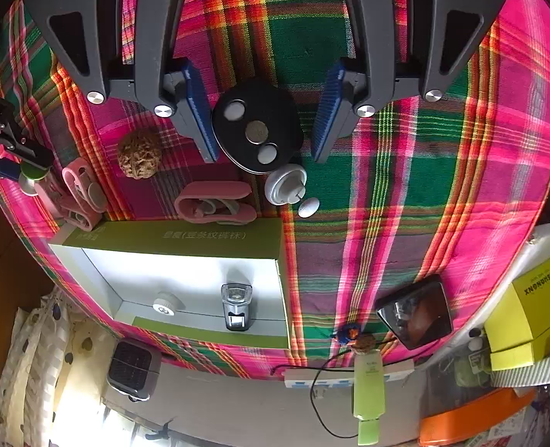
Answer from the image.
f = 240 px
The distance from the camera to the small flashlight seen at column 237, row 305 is 7.5 inches.
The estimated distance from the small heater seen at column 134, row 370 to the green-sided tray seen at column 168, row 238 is 16.6 inches.
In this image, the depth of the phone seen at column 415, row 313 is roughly 8.3 inches.
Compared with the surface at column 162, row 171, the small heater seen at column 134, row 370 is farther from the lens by 8.4 inches.
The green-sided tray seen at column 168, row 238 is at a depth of 5.8 inches.
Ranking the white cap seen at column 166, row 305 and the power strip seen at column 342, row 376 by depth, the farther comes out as the power strip.
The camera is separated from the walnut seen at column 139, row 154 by 4.4 inches.
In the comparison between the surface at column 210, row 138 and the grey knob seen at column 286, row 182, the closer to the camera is the surface at column 210, row 138.
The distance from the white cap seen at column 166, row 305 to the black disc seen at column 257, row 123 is 8.3 inches.
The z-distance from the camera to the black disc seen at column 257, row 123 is 3.8 inches.
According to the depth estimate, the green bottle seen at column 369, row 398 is 9.7 inches from the camera.
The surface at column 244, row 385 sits 20.6 inches from the camera.
